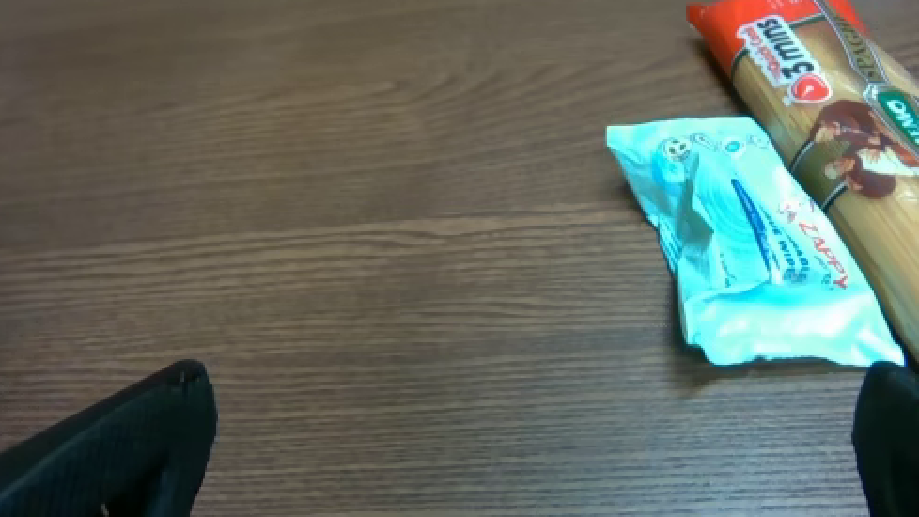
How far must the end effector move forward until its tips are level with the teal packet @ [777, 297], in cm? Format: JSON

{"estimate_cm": 12.0}

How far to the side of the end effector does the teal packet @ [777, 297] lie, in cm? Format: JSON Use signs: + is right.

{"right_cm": 9.8}

